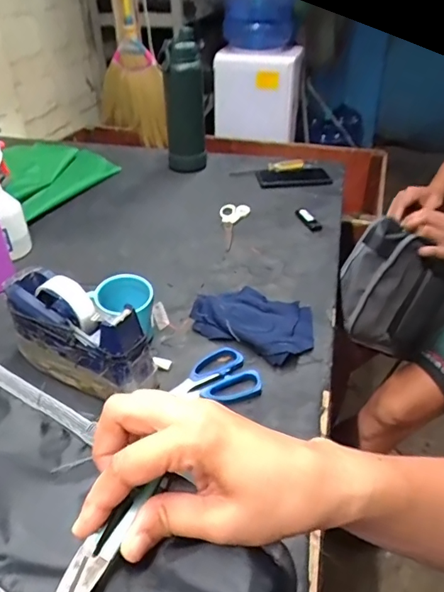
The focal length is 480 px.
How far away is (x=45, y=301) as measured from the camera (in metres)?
0.577

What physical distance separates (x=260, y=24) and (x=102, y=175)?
3.159 feet

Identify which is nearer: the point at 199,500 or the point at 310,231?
the point at 199,500

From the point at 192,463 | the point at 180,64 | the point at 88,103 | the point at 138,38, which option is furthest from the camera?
the point at 88,103

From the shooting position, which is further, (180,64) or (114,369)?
(180,64)

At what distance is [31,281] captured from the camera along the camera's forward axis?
0.614 metres

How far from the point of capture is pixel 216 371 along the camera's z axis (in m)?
0.605

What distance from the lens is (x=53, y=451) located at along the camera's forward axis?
278mm

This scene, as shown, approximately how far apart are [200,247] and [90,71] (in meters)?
1.728

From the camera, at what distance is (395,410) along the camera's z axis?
0.869 meters

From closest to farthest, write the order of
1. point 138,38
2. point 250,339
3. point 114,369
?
1. point 114,369
2. point 250,339
3. point 138,38

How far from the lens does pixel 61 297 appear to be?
559mm

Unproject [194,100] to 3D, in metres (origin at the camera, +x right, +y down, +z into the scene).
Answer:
(-0.061, -0.430, 1.043)

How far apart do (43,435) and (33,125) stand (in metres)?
1.738

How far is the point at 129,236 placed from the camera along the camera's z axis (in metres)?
0.872

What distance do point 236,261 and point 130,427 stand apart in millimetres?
593

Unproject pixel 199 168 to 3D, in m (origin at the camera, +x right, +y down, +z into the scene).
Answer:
(-0.053, -0.305, 1.132)

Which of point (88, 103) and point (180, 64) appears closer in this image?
point (180, 64)

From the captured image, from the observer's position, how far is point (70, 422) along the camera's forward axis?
0.939ft

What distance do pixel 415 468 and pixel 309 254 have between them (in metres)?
0.561

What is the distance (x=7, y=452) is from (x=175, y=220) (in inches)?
26.35

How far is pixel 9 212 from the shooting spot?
81.2 cm

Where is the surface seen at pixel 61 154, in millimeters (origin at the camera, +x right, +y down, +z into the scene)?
(-380, -335, 1123)
